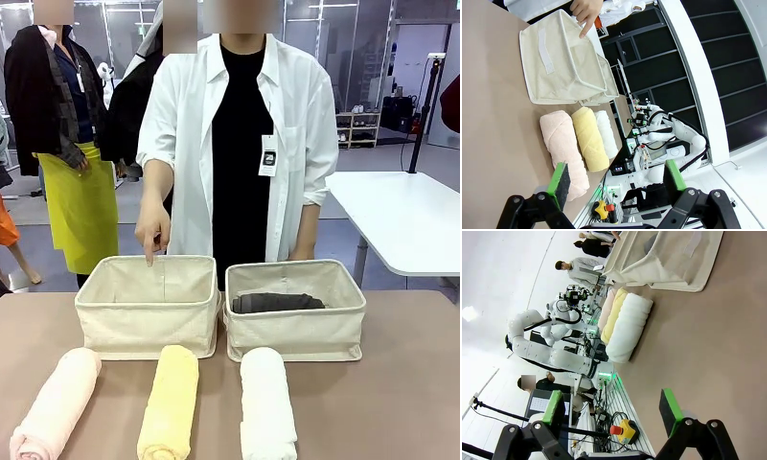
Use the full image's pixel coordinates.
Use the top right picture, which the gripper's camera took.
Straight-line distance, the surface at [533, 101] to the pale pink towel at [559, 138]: 0.4 ft.
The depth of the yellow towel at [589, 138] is 1.8 ft.
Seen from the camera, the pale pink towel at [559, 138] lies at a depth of 1.2 ft.
